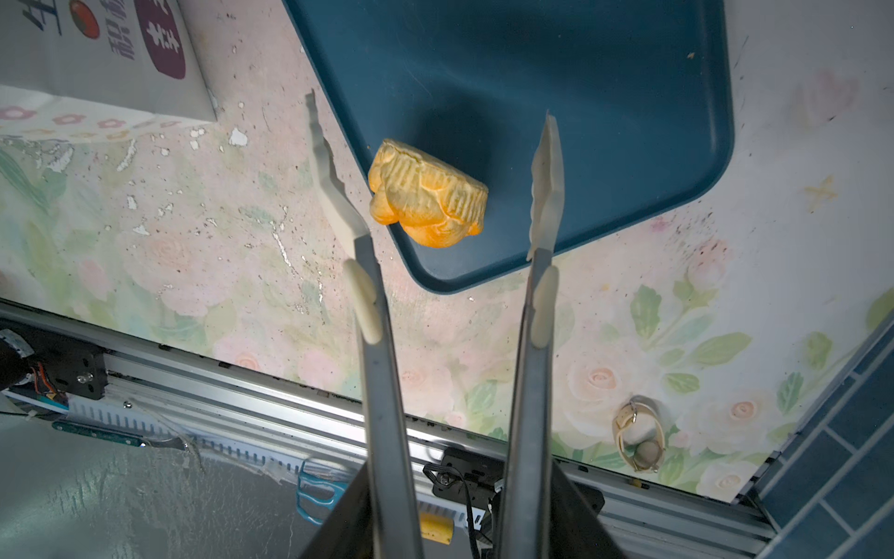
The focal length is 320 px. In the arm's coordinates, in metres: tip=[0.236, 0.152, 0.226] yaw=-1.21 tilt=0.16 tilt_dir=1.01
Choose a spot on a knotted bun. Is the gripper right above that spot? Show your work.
Knotted bun: pixel (425, 198)
Where the gripper would land: (473, 269)
Error right in the picture ≈ -0.028 m
Error up in the picture ≈ 0.065 m
Picture right, in the arm's axes = (cos(yaw), sin(yaw)) = (cos(-1.21), sin(-1.21)) = (0.353, -0.936)
Picture up, in the arm's axes = (-sin(yaw), cos(yaw)) = (0.936, 0.353)
Move = error right × picture right + error up × picture up = -0.028 × (0.353, -0.936) + 0.065 × (0.936, 0.353) = (0.051, 0.049) m
Target = tip + move = (0.236, 0.152) + (0.051, 0.049) = (0.287, 0.201) m
Distance to move = √(0.051² + 0.049²) = 0.071 m
Lined up (within 0.02 m)? 0.071 ≥ 0.02, so no
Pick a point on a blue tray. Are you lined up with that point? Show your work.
Blue tray: pixel (532, 72)
Where the gripper would land: (473, 269)
Error right in the picture ≈ 0.042 m
Error up in the picture ≈ 0.146 m
Picture right, in the arm's axes = (cos(yaw), sin(yaw)) = (cos(-1.21), sin(-1.21)) = (0.353, -0.936)
Picture up, in the arm's axes = (-sin(yaw), cos(yaw)) = (0.936, 0.353)
Move = error right × picture right + error up × picture up = 0.042 × (0.353, -0.936) + 0.146 × (0.936, 0.353) = (0.151, 0.012) m
Target = tip + move = (0.236, 0.152) + (0.151, 0.012) = (0.387, 0.164) m
Distance to move = √(0.151² + 0.012²) = 0.151 m
Lined up (within 0.02 m)? 0.151 ≥ 0.02, so no
